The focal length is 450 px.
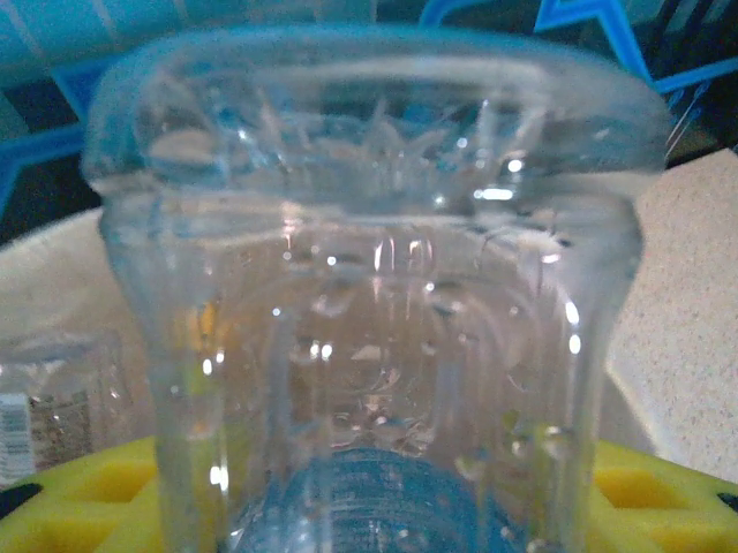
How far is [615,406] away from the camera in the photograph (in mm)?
132

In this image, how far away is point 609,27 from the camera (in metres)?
0.369

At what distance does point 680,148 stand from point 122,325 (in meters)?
0.669

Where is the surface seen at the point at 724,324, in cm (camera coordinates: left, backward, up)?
(-38.0, -47.4, -5.2)

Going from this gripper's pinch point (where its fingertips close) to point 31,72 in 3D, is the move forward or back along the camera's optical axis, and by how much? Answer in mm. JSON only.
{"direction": "forward", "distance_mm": 139}

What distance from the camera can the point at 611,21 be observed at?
365mm

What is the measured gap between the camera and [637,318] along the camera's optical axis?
1.571 feet

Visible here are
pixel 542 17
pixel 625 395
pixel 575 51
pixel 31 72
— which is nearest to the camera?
pixel 625 395

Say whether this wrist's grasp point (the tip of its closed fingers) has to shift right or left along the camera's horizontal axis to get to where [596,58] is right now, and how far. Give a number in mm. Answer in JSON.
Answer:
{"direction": "right", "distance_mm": 200}

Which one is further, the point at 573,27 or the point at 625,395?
the point at 573,27

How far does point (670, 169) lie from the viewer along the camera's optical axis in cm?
60.1

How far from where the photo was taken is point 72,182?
28.6 cm

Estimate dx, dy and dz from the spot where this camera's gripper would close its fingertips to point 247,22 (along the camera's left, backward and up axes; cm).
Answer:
(7.1, -16.2, 18.0)

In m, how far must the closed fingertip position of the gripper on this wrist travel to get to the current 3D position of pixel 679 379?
0.470

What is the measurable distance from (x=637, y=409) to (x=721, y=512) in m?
0.077

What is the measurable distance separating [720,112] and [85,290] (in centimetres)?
69.3

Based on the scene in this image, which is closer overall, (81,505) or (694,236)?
(81,505)

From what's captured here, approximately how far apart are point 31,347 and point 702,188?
0.716 meters

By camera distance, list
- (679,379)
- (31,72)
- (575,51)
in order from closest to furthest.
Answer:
(31,72) → (575,51) → (679,379)

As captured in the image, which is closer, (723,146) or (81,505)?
(81,505)

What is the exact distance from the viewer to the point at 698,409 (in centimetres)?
42.5

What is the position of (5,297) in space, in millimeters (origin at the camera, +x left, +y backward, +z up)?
(135, -165, -8)

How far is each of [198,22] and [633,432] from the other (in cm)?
27.7

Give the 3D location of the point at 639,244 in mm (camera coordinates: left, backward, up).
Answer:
(-324, -533, 37)

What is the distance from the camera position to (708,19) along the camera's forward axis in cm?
41.0

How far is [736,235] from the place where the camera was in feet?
1.768

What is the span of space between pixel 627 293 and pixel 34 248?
53.0 centimetres
